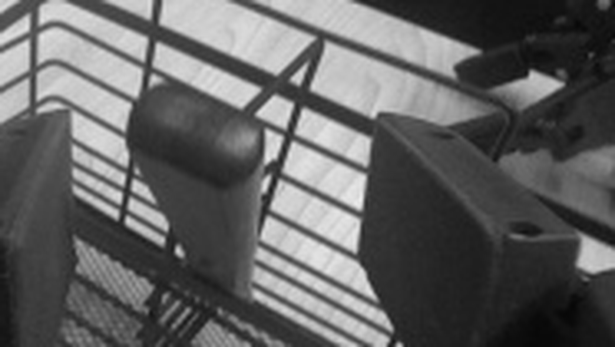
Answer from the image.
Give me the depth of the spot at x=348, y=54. 510 mm
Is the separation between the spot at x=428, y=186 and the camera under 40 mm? nope
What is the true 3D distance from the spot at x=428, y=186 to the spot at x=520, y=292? 17 mm
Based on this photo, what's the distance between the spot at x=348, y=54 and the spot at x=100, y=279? 270 mm
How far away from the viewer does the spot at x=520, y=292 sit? 83 mm
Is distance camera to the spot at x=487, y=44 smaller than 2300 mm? yep
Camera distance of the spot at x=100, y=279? 303 mm
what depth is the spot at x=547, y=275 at 82 mm
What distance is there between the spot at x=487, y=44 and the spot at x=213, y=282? 1239 mm
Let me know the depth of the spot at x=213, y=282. 164 mm
